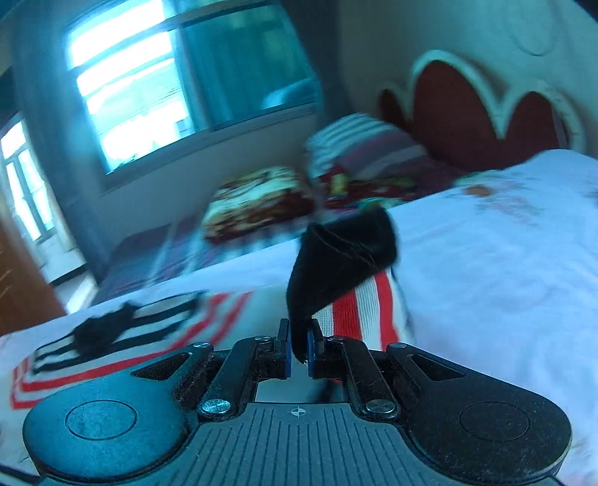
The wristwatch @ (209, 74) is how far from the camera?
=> I don't see a wristwatch.
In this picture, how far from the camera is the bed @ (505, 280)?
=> about 0.23 m
